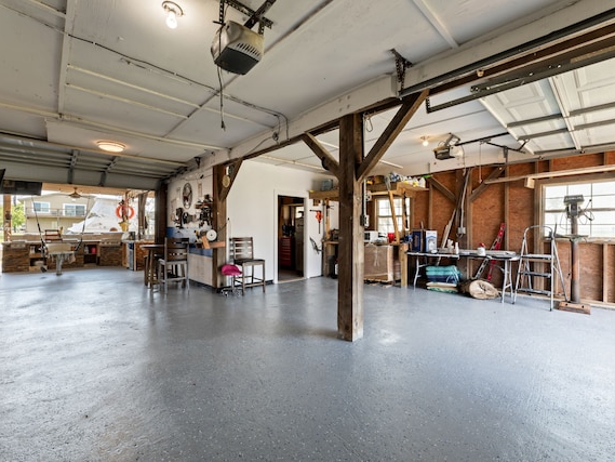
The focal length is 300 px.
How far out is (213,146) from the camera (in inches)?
213

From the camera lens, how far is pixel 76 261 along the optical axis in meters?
9.19

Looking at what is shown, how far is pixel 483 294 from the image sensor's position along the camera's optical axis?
5.22 metres

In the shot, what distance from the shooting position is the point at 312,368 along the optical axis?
8.58 feet

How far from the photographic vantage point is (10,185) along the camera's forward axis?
6892mm

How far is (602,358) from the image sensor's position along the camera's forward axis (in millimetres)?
2817

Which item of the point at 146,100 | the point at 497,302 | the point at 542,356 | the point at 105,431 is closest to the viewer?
the point at 105,431

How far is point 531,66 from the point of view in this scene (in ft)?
8.09

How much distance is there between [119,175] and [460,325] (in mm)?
8350

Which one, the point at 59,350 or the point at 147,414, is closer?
the point at 147,414

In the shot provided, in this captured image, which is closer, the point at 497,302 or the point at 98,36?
the point at 98,36

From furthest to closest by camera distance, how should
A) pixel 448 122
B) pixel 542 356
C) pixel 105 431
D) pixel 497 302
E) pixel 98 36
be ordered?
pixel 497 302, pixel 448 122, pixel 542 356, pixel 98 36, pixel 105 431

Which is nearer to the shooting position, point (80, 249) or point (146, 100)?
point (146, 100)

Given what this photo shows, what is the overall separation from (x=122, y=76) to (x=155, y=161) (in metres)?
3.72

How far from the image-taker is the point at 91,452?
1.62 meters

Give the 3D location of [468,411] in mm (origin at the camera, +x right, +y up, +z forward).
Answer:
(1092, -1222, 2004)

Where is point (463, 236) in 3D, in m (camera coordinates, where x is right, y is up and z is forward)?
(3.35, -0.11, 6.36)

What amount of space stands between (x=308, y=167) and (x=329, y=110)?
11.3 feet

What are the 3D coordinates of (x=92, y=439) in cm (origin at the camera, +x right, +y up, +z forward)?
(-125, -121, 172)

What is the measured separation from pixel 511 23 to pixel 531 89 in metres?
1.30

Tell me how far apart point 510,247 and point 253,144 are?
526 centimetres

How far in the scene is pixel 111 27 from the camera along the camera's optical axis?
2223 mm

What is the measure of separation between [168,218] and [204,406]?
287 inches
